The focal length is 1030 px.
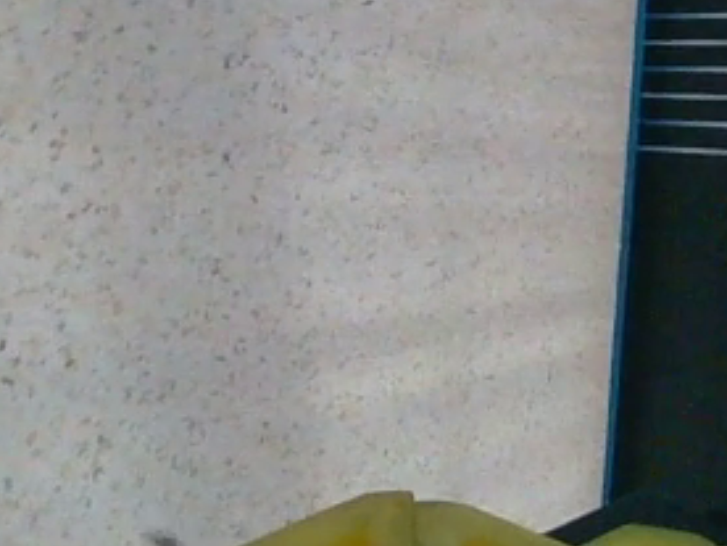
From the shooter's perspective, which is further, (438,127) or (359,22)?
(438,127)

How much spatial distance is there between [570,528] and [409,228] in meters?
0.287

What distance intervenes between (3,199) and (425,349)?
239 mm

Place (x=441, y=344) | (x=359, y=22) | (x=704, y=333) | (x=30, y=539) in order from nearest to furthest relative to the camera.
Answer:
(x=30, y=539) < (x=359, y=22) < (x=441, y=344) < (x=704, y=333)

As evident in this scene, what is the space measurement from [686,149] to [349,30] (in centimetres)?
36.9

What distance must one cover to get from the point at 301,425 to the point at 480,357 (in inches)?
5.77

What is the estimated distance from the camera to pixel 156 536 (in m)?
0.339

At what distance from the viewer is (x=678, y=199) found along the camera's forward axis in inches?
27.17

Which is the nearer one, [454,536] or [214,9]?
[454,536]

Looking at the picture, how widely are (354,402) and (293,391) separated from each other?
0.043 m

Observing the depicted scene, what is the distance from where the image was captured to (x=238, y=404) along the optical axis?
0.365m

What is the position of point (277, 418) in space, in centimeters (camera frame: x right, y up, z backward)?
(-3.1, -5.3, -38.5)

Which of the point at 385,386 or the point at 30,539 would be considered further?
the point at 385,386

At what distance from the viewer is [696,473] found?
69.0 centimetres

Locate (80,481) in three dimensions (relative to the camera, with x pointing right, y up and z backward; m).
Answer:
(-0.083, -0.060, -0.310)

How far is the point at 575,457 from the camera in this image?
640mm

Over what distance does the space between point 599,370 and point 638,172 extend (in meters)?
0.145

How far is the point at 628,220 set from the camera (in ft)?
2.267

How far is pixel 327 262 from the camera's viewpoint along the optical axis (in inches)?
15.79

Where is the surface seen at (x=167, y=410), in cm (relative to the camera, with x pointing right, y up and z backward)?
(-6.3, -4.3, -33.7)

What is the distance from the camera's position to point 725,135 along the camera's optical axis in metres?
0.672

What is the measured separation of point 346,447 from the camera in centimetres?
42.6

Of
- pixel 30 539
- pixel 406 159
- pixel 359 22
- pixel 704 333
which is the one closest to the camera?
pixel 30 539
